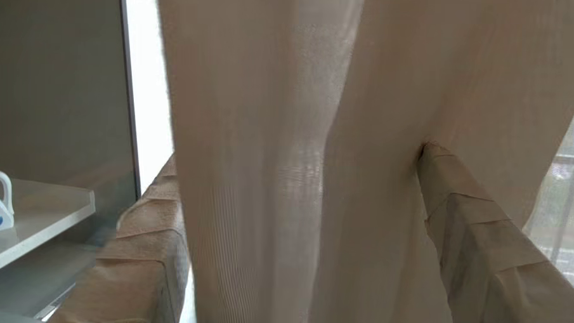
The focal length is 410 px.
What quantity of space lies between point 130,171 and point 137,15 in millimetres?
449

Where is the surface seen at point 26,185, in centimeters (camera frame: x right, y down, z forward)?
(-83.1, 7.8, 130.0)

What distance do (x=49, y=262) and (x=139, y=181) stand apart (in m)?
0.339

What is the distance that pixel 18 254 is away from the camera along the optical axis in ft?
3.399

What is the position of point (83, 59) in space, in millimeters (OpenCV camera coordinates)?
(-575, -287, 1168)

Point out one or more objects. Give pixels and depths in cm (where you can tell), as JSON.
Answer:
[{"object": "shelf", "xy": [31, 216], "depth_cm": 115.9}, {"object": "curtains", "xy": [279, 133]}]

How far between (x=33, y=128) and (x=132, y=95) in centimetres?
36.3

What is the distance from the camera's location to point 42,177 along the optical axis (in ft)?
4.296

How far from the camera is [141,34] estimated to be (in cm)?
119.2

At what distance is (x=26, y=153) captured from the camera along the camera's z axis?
1296 millimetres

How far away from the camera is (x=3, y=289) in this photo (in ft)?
3.431

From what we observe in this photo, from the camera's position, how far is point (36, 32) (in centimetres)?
117.1

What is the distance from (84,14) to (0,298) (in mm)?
772

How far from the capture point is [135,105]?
3.911ft

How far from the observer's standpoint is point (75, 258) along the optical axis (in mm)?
1198
